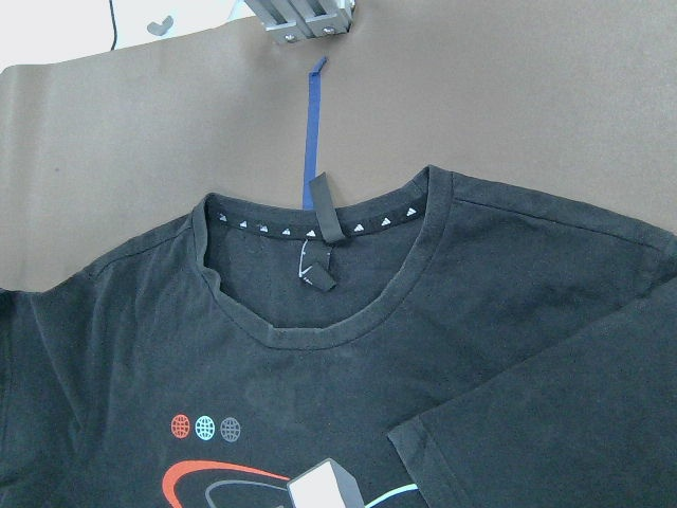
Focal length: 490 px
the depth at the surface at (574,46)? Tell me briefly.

The distance between the lens and the surface at (574,46) is 31.7 cm.

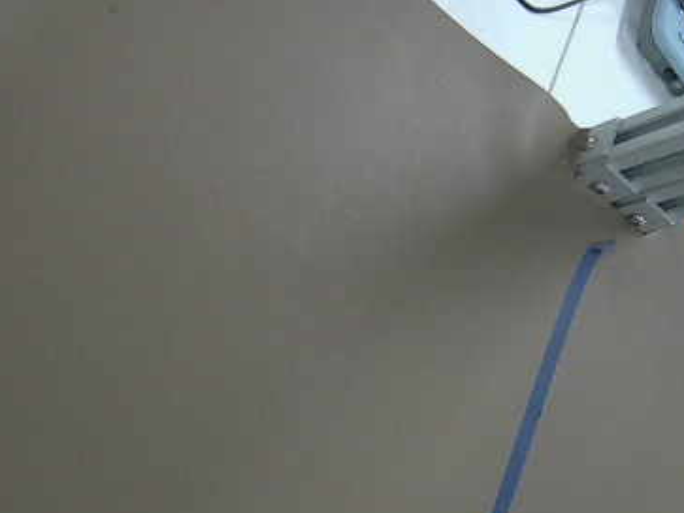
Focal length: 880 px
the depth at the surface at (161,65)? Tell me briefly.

The distance between the lens and the surface at (161,65) is 38.0 cm.

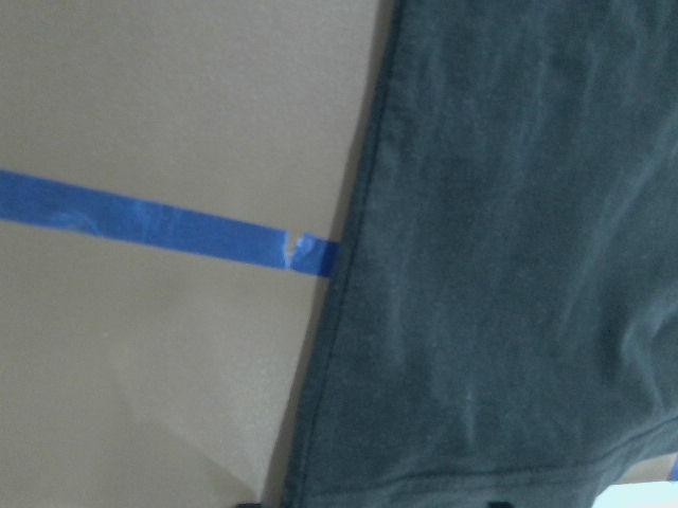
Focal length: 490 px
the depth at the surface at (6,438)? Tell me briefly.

The distance between the lens and the surface at (6,438) is 11.3 cm.

